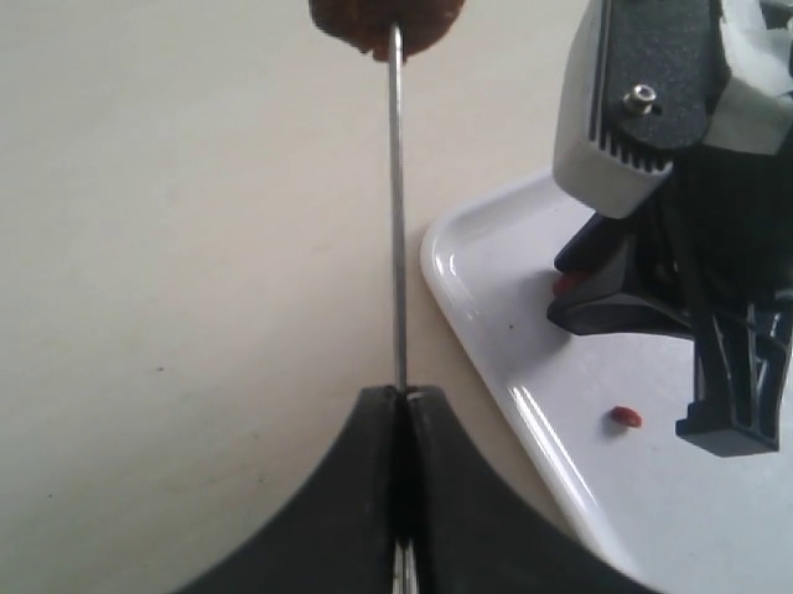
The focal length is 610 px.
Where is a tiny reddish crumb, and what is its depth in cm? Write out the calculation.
Position in the image: (623, 415)
Edge pixels: (610, 412), (642, 420)
Size in the image = √((642 - 610)² + (420 - 412)²) = 33 px
True size ≈ 1.4 cm
Distance = focal length × true size / size in the image = 610 × 1.4 / 33 = 25.9 cm
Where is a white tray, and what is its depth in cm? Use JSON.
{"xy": [689, 520], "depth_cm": 26.4}
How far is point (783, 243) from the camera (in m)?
0.15
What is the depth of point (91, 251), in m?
0.27
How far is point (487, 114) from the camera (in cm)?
34.1
